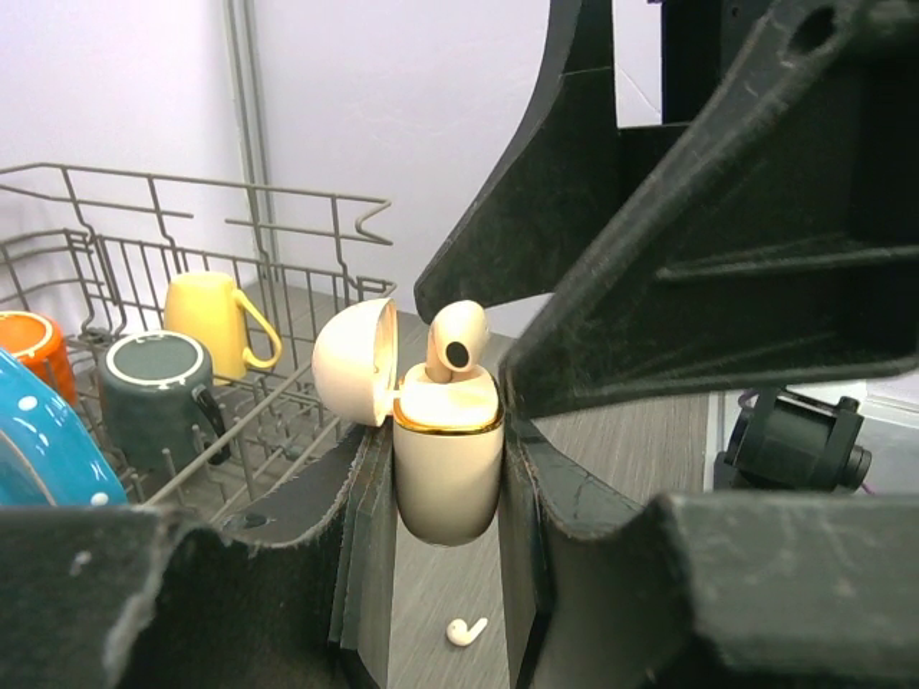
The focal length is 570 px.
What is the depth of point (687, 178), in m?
0.10
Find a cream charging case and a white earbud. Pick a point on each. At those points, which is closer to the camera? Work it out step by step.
Cream charging case: at (448, 424), depth ≈ 10.6 cm
White earbud: at (461, 635), depth ≈ 38.9 cm
Comparison: 10.6 < 38.9
Closer to the camera: cream charging case
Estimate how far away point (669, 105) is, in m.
0.17
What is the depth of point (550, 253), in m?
0.19
